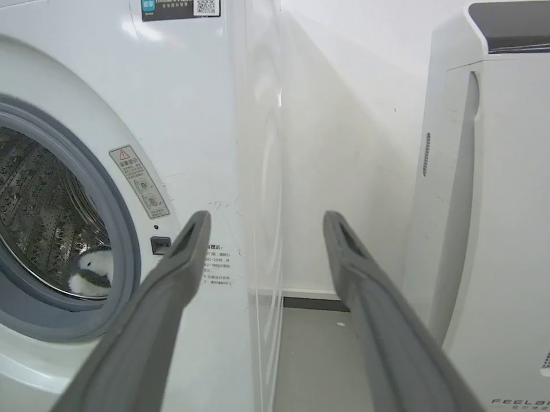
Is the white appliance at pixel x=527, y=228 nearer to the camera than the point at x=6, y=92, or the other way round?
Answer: point at x=6, y=92
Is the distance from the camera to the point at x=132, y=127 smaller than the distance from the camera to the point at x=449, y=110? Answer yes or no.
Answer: Yes
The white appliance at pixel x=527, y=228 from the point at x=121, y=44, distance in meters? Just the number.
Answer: 0.530
